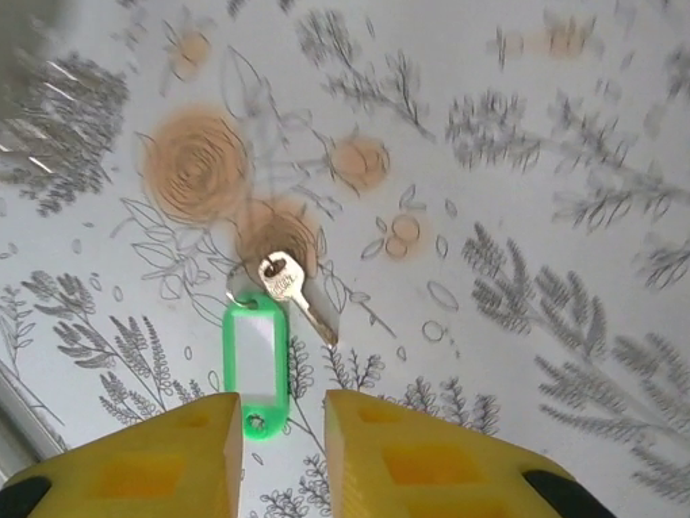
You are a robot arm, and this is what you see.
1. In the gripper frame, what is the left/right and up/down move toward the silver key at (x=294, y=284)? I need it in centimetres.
Right: 0.5 centimetres, down: 2.2 centimetres
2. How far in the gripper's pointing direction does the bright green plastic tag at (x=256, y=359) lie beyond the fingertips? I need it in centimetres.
About 6.9 centimetres
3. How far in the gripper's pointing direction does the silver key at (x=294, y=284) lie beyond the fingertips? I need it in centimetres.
About 7.8 centimetres
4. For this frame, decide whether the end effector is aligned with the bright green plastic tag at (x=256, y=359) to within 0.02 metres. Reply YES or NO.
NO
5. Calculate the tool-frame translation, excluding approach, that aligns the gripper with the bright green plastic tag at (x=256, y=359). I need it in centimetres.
Left: 0.8 centimetres, down: 4.5 centimetres
